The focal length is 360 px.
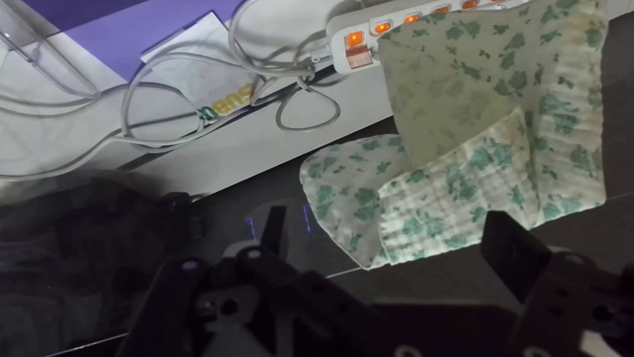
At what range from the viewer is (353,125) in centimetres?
71.8

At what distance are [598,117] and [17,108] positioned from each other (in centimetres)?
69.7

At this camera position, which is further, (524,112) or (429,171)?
(524,112)

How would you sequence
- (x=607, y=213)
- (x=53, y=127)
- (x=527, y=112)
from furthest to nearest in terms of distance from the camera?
(x=53, y=127) → (x=607, y=213) → (x=527, y=112)

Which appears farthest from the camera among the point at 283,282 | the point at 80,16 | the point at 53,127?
the point at 53,127

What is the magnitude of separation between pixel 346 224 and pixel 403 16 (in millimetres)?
367

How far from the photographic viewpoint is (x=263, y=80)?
575 millimetres

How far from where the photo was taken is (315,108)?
0.657 m

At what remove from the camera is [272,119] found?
2.171 feet

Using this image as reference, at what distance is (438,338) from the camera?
0.084m

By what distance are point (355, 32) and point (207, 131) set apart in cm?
28.6

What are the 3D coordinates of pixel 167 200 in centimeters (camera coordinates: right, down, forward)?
(-32.8, 4.2, 78.4)

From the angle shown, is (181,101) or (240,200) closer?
(181,101)

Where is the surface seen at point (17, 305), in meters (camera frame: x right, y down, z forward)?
(-0.529, 0.219, 0.637)

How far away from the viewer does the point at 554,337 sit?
0.074 metres

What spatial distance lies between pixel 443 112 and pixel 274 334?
0.674 feet

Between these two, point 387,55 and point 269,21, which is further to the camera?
point 269,21

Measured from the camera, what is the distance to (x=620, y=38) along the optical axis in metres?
0.624

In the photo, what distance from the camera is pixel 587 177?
0.718ft

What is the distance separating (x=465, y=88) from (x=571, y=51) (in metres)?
0.063

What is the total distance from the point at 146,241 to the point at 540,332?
80.3cm

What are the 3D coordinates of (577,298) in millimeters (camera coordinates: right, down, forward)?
(64, 29, 90)

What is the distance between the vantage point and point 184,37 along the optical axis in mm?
500
